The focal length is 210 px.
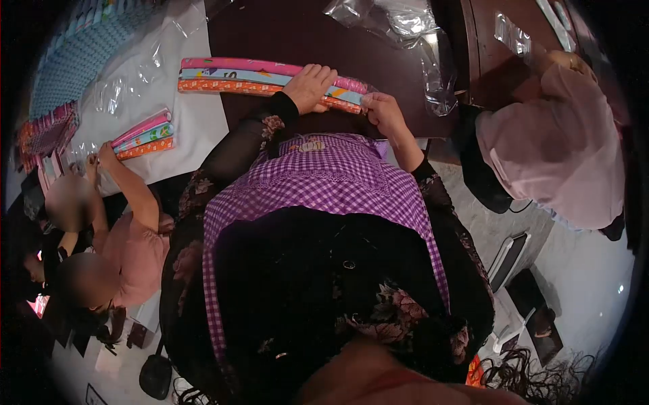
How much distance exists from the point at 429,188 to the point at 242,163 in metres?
0.335

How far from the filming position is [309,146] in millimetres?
371

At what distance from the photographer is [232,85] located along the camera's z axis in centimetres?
38.1

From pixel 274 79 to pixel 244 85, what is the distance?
0.068 meters

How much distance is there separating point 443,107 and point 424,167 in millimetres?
207

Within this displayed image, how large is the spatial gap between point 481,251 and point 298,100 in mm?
2493

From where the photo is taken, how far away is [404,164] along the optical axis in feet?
1.288

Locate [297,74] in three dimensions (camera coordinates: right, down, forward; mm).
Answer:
(-57, -275, 378)

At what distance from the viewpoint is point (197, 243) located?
189 millimetres

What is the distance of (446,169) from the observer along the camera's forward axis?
4.367 feet

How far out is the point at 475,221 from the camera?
158.5 cm

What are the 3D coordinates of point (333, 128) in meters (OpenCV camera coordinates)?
(0.114, -0.876, 2.317)

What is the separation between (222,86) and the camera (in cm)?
38.1

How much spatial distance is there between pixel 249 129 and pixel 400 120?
295 mm

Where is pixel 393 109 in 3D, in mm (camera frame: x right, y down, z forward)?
(142, -194, 381)

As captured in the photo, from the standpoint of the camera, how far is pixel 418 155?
379mm

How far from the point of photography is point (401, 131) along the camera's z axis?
380 millimetres
